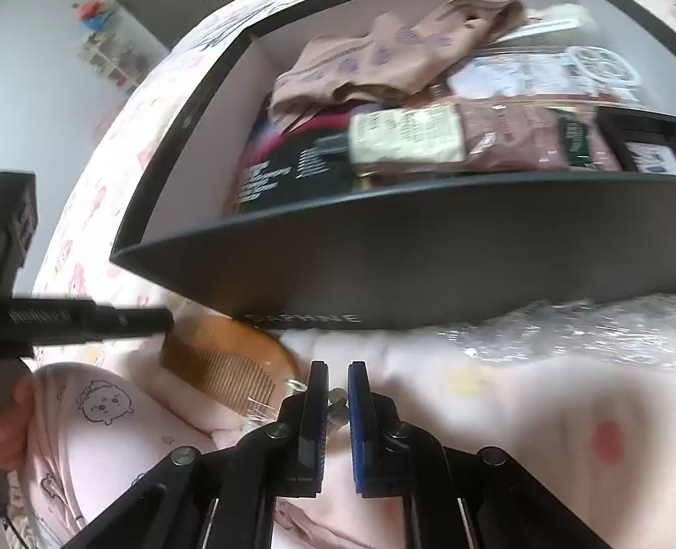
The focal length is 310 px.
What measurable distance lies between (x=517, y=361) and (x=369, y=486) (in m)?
0.094

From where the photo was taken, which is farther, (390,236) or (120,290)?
(120,290)

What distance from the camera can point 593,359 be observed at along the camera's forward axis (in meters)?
0.097

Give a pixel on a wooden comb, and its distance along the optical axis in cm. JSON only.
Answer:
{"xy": [228, 360], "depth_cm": 17.9}

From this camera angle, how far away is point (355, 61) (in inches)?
6.79

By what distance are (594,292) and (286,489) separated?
13.1 cm

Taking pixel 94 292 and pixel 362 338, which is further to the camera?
pixel 94 292

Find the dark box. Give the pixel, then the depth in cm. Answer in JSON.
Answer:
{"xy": [441, 268], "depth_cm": 9.4}

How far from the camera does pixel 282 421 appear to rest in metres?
0.082

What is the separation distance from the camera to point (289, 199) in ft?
0.565

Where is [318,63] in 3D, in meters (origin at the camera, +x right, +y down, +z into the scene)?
(-0.015, -0.166, 0.201)

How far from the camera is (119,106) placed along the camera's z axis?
1629mm

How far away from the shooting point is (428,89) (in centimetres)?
16.7

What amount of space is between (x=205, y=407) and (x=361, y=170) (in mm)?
171

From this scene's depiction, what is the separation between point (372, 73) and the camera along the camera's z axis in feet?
0.531

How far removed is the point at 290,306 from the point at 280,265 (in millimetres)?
47

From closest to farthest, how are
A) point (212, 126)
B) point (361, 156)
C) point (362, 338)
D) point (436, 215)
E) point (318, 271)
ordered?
point (436, 215) → point (318, 271) → point (361, 156) → point (362, 338) → point (212, 126)

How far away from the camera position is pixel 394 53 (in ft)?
0.523

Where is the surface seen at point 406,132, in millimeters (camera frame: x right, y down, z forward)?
(32, -66, 130)
